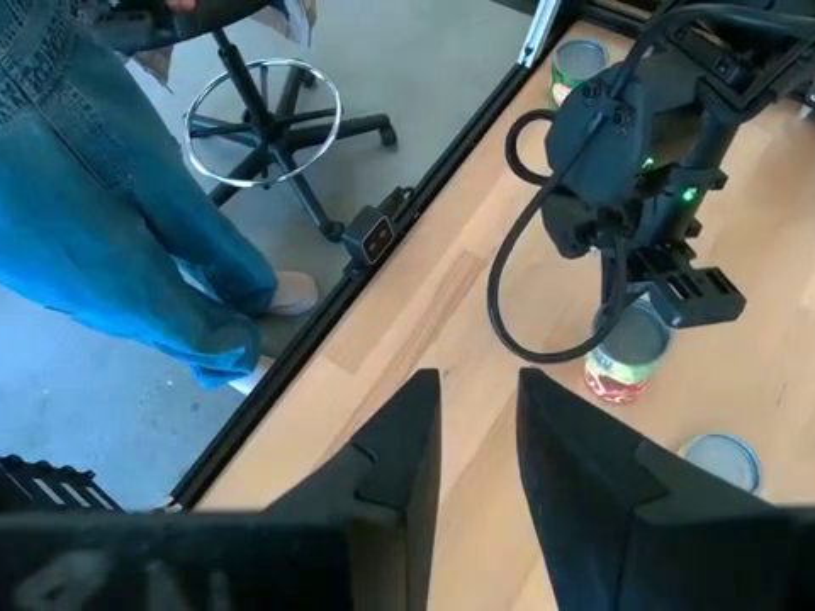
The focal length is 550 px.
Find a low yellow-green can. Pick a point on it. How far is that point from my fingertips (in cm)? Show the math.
Where the fingertips would meet: at (482, 394), depth ≈ 10.9 cm
Low yellow-green can: at (579, 60), depth ≈ 62.1 cm
Forward = object depth - fingertip depth = 62.1 - 10.9 = 51.2 cm
Right of the fingertips ≈ 16.2 cm
Down from the fingertips ≈ -29.6 cm
Distance = √(forward² + right² + down²) = √(51.2² + 16.2² + (-29.6)²) = 61.3 cm
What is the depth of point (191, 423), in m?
1.36
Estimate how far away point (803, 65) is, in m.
0.28
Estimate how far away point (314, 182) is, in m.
1.64
